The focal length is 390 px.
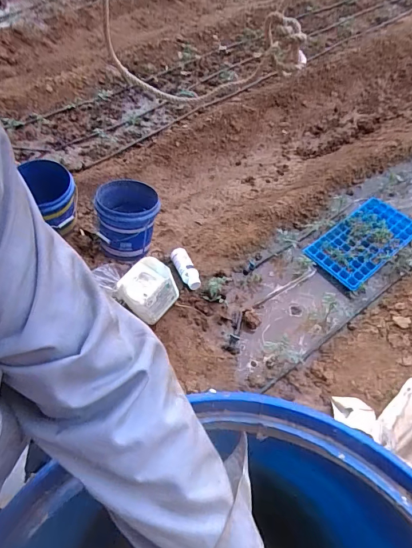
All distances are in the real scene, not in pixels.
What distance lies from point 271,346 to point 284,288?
27.7 cm

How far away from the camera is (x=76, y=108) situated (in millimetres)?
2168

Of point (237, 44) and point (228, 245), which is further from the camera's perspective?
point (237, 44)

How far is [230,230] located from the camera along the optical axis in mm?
1766

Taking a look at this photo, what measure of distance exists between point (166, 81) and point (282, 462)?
2.234 meters

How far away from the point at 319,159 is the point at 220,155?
542 millimetres

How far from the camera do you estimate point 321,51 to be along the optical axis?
7.914 feet

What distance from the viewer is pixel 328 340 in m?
1.540

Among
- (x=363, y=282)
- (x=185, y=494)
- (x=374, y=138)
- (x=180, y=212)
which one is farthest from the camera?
(x=374, y=138)

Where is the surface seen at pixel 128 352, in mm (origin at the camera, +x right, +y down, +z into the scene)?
(-64, 65, 318)

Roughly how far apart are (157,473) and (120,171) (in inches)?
70.24

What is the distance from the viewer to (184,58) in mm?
2351

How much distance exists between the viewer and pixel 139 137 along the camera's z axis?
2057mm

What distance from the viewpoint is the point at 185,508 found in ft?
1.000

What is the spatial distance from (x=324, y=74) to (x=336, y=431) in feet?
7.689

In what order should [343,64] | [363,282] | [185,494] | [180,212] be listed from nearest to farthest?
[185,494] < [363,282] < [180,212] < [343,64]

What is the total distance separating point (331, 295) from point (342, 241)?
0.281 metres

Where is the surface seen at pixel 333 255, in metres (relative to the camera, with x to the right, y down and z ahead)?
(0.553, -0.081, 1.720)

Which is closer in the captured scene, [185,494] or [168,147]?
[185,494]

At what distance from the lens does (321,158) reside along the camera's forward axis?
7.042ft

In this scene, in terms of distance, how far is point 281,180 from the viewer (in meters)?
2.051

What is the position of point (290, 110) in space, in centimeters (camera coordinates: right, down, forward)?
(47.5, -93.1, 221.6)

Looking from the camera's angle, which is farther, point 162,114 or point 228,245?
point 162,114
